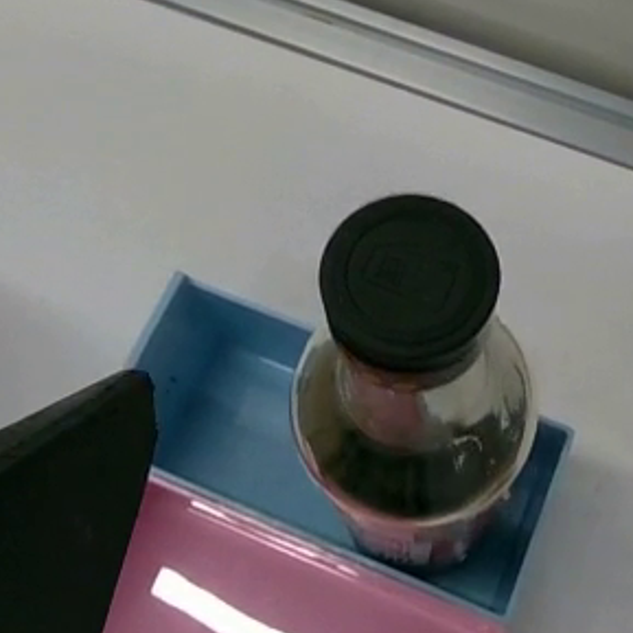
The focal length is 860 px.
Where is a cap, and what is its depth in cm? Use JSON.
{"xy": [408, 268], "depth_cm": 14.8}
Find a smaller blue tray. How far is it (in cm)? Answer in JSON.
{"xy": [220, 355], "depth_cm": 39.3}
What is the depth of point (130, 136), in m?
0.448
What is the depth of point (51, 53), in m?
0.467
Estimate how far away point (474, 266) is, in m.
0.148
